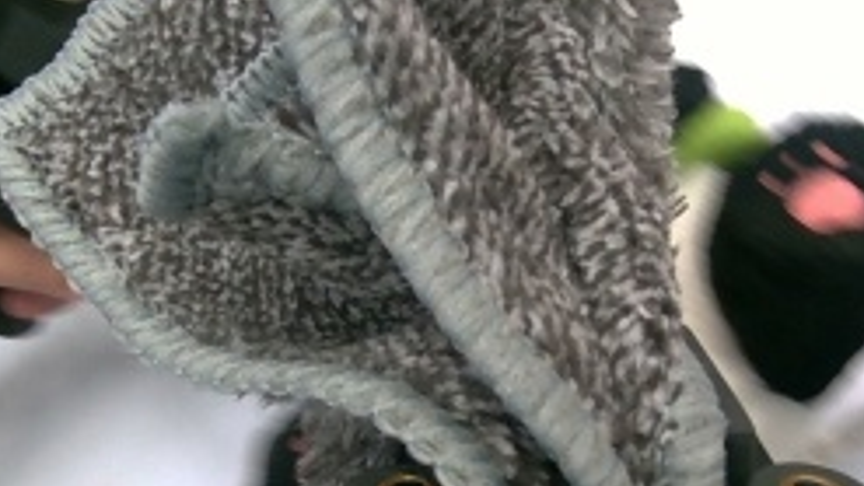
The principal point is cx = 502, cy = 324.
### With axes x right, y down, z forward, give the vector in cm that goes from the camera to the pink paw.
(7.0, -2.6, 16.3)

